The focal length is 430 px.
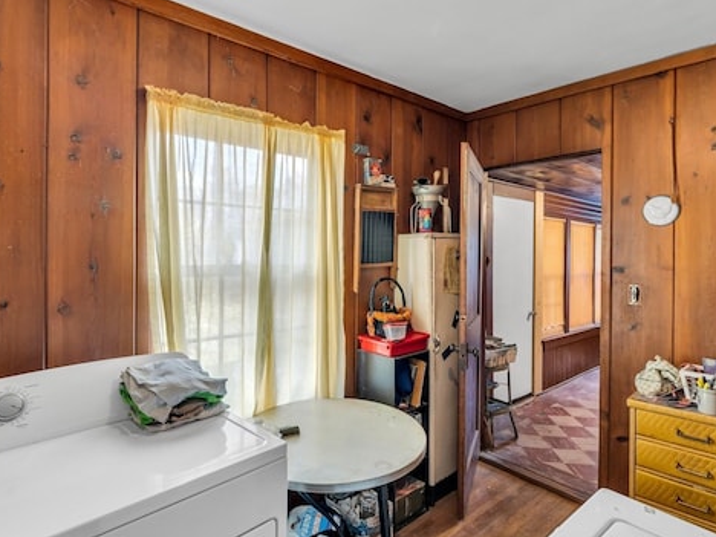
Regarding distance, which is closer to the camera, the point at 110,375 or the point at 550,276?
the point at 110,375

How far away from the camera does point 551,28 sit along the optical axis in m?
1.96

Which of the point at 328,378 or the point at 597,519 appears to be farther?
the point at 328,378

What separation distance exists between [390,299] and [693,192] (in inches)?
66.2

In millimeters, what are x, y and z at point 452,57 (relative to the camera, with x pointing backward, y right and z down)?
(-2243, 484, -1090)

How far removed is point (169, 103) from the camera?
1.75 metres

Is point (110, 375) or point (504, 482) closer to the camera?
point (110, 375)

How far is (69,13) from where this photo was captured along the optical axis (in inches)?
60.9

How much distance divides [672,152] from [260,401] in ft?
8.14

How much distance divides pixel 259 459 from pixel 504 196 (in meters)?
3.52

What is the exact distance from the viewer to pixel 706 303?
2.19 m

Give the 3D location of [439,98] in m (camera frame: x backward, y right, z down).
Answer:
(-2.85, 0.54, -1.12)

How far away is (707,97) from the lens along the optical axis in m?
2.20

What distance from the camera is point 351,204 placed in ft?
7.90

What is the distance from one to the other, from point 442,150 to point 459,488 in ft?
7.11

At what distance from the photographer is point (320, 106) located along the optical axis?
7.51ft

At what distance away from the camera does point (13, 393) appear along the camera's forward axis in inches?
48.2

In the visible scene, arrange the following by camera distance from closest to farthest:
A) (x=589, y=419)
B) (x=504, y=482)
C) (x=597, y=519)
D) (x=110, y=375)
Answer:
1. (x=597, y=519)
2. (x=110, y=375)
3. (x=504, y=482)
4. (x=589, y=419)

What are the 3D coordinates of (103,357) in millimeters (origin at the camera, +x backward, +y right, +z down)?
(-1604, -973, 339)

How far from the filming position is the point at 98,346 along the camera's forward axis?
1.60 meters

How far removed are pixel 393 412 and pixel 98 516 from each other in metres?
1.34

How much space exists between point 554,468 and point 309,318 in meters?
2.12

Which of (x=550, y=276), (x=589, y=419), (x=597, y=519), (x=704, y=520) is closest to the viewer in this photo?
(x=597, y=519)
